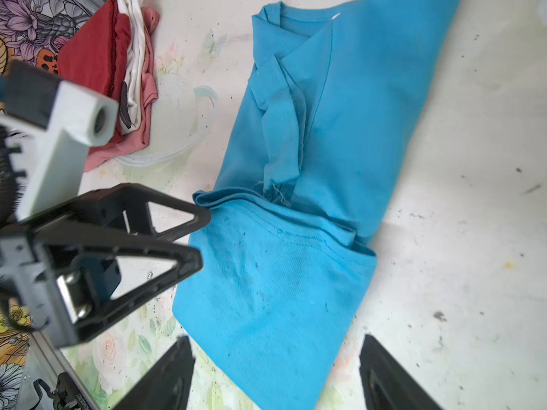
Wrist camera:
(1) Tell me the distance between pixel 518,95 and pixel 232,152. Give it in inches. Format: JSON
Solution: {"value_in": 9.8}
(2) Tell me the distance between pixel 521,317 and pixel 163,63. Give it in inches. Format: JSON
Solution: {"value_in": 20.1}
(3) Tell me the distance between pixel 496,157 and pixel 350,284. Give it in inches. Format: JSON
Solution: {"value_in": 5.4}
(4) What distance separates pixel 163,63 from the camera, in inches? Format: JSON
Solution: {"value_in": 15.4}
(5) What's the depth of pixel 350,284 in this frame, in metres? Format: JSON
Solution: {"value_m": 0.183}
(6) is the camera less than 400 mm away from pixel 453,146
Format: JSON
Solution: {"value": true}
